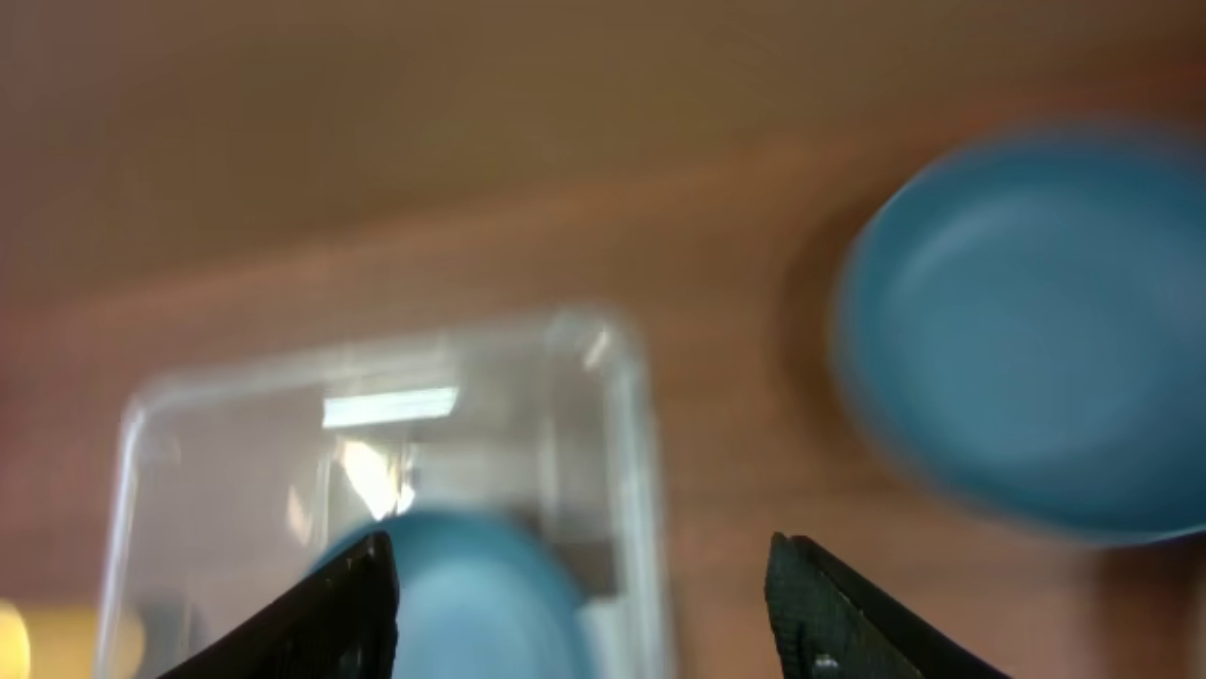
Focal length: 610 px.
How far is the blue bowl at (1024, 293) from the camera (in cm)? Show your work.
Real size: about 19.5 cm
Edge pixels: (1021, 134), (1021, 515)
Size in pixels = 515 - 134 = 381 px
Depth = focal length * real size / size in pixels = 610 * 19.5 / 381 = 31.2 cm
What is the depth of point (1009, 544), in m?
0.309
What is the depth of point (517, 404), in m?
0.352
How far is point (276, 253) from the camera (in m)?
0.497
